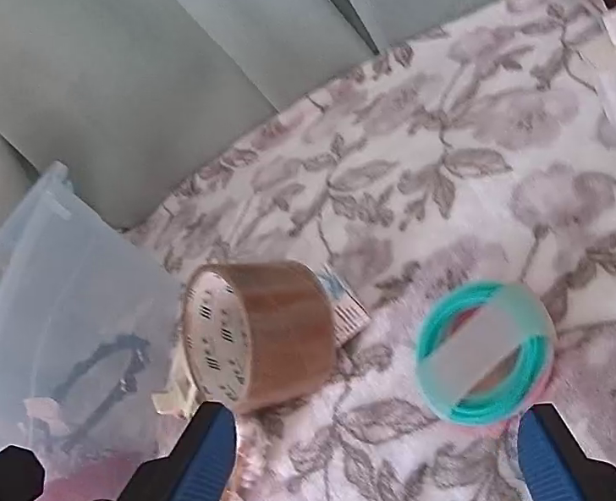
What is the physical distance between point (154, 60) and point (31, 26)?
0.125 metres

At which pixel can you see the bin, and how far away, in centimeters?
(58,336), 33.8 centimeters

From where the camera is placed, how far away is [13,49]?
405 millimetres

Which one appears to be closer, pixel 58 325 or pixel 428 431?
pixel 428 431

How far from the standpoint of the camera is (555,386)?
0.206 m

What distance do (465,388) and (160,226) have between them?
17.93 inches

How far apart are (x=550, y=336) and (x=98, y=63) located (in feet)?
1.440

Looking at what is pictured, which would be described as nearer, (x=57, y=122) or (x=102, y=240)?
(x=102, y=240)

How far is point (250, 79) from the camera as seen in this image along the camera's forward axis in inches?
18.87

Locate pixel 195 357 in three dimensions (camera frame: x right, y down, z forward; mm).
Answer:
(-71, 65, 312)

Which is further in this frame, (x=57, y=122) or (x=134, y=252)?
(x=57, y=122)

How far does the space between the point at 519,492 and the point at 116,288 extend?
0.337 metres

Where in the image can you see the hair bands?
(484, 365)

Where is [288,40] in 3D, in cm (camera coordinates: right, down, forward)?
(-2.0, -18.4, 43.1)

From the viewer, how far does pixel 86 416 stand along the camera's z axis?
33.5 centimetres

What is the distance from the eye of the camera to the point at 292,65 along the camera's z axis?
1.494 ft

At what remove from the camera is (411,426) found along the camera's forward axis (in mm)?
244

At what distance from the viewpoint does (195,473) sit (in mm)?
92

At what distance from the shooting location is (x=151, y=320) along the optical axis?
1.413 feet
